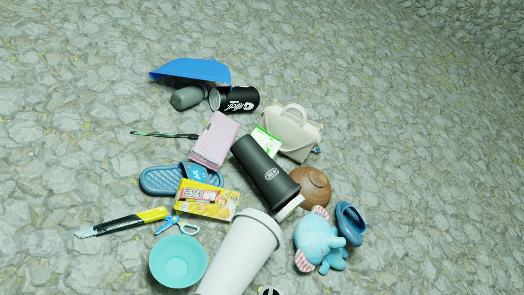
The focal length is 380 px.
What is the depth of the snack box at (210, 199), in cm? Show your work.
Edge pixels: (176, 193), (236, 208)
Physical span across the view ≈ 15.0 cm
Span in the image = √((236 - 176)² + (208 - 193)²) = 62 px
Depth = focal length × physical span / span in the image = 380 × 15.0 / 62 = 91.9 cm
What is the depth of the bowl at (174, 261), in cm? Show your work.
Edge pixels: (148, 261), (207, 261)
Physical span across the view ≈ 12.7 cm
Span in the image = 207 - 148 = 59 px
Depth = focal length × physical span / span in the image = 380 × 12.7 / 59 = 81.8 cm
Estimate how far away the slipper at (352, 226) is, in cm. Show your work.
Edge pixels: (336, 205), (361, 243)
Physical span across the view ≈ 12.9 cm
Span in the image = √((361 - 336)² + (243 - 205)²) = 45 px
Depth = focal length × physical span / span in the image = 380 × 12.9 / 45 = 108.9 cm
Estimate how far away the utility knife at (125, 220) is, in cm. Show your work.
Edge pixels: (75, 235), (167, 211)
Physical span across the view ≈ 21.0 cm
Span in the image = √((167 - 75)² + (235 - 211)²) = 95 px
Depth = focal length × physical span / span in the image = 380 × 21.0 / 95 = 84.0 cm
